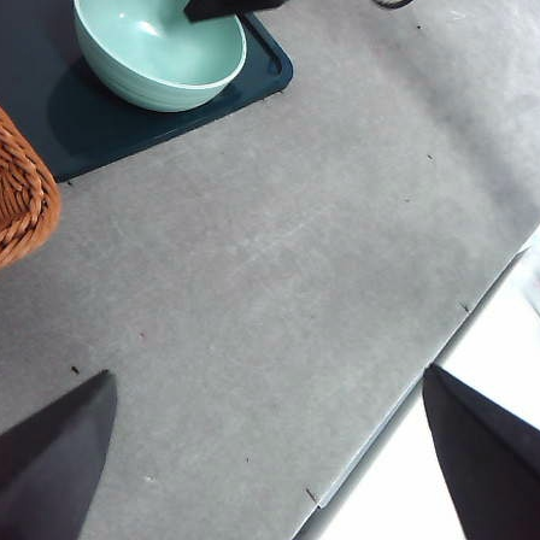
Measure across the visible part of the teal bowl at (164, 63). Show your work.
True span ≈ 12.1 cm
Edge pixels: (77, 36), (244, 36)
Span in the image = 244 - 77 = 167 px
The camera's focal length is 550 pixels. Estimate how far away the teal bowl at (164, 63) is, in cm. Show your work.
Depth = focal length * true span / span in the image = 550 * 12.1 / 167 = 39.9 cm
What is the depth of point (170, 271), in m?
0.360
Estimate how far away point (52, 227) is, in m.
0.279
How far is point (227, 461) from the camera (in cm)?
32.3
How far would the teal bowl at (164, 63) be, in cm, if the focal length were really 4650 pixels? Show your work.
Depth = focal length * true span / span in the image = 4650 * 12.1 / 167 = 336.9 cm
